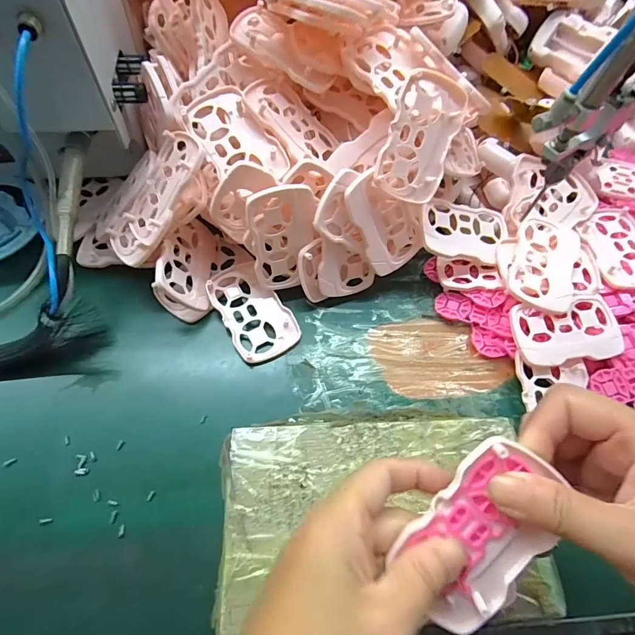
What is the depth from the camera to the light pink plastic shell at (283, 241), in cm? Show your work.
Opposite edges: (280, 184), (280, 289)
Real size across the view ~ 8.5 cm
Apparent size = 289 - 184 = 105 px
Focal length ~ 400 px
Distance from the camera = focal length * real size / apparent size = 400 * 8.5 / 105 = 32.4 cm
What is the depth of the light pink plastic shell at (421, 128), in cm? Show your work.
Opposite edges: (443, 74), (400, 200)
Real size across the view ~ 10.0 cm
Apparent size = sqrt((443 - 400)**2 + (200 - 74)**2) = 133 px
Distance from the camera = focal length * real size / apparent size = 400 * 10.0 / 133 = 30.1 cm
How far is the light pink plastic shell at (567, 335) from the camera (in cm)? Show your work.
Opposite edges: (513, 337), (619, 325)
Real size across the view ~ 8.8 cm
Apparent size = sqrt((619 - 513)**2 + (337 - 325)**2) = 107 px
Distance from the camera = focal length * real size / apparent size = 400 * 8.8 / 107 = 32.9 cm
